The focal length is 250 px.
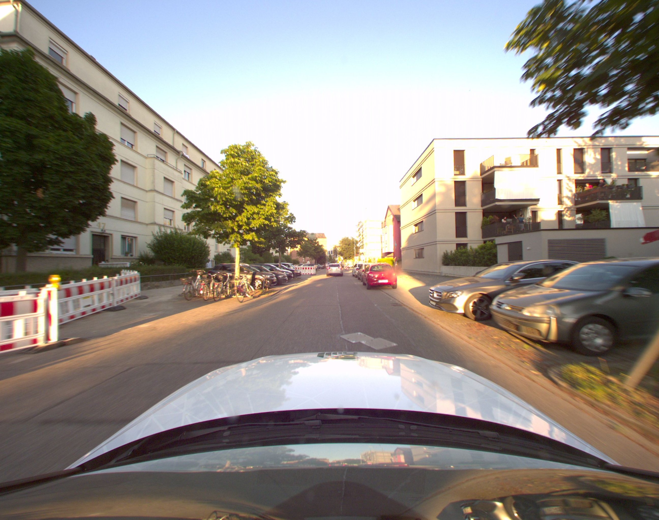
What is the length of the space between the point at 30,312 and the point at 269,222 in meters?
9.13

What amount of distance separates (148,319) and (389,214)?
5197 cm

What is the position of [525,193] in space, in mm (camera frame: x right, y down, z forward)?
(16218, -5487, 20906)

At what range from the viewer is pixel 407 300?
9.86 metres

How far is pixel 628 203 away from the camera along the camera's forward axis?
69.3ft

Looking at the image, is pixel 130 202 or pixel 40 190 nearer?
pixel 40 190

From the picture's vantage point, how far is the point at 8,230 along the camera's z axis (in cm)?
932

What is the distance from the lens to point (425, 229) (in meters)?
25.7

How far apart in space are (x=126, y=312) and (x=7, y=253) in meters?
11.7

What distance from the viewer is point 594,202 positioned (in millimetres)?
21430

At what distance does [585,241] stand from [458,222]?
463 inches

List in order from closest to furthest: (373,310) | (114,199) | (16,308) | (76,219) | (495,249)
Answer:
(16,308) → (373,310) → (76,219) → (114,199) → (495,249)

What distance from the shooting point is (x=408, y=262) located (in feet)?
104

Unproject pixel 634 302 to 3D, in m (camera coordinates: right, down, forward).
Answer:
(4.70, 0.68, 3.85)

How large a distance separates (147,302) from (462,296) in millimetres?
11396

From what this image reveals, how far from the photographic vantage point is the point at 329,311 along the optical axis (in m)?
7.75

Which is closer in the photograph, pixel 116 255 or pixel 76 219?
pixel 76 219

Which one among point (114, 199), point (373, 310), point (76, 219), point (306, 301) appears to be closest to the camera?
point (373, 310)

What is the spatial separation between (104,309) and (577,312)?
11.9m

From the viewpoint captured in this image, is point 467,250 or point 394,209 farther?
point 394,209

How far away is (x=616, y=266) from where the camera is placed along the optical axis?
4344 millimetres

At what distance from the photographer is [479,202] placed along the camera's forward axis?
22.9 m

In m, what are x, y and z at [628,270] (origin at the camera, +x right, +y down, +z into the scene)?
(4.87, 0.19, 4.08)
